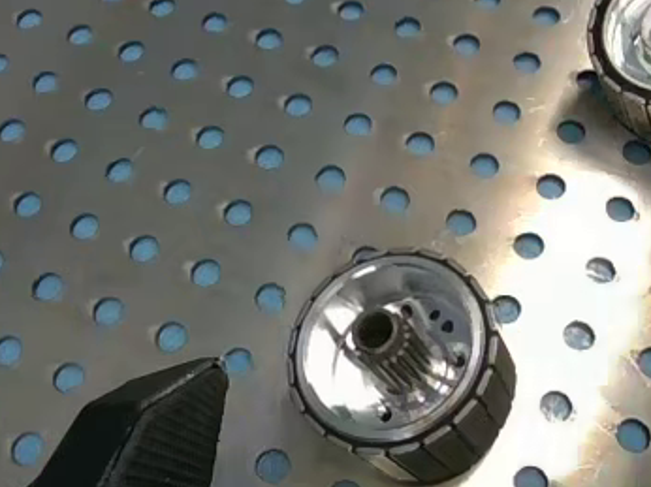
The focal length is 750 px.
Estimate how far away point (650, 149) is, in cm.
18.3
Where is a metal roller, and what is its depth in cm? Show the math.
Position in the image: (397, 392)
Edge pixels: (311, 298), (502, 424)
Size in pixels = sqrt((502 - 311)^2 + (424 - 298)^2) = 229 px
Actual size ≈ 4.7 cm
Distance from the camera = focal length * actual size / size in pixels = 750 * 4.7 / 229 = 15.4 cm
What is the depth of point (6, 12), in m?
0.217
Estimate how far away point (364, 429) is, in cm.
14.1
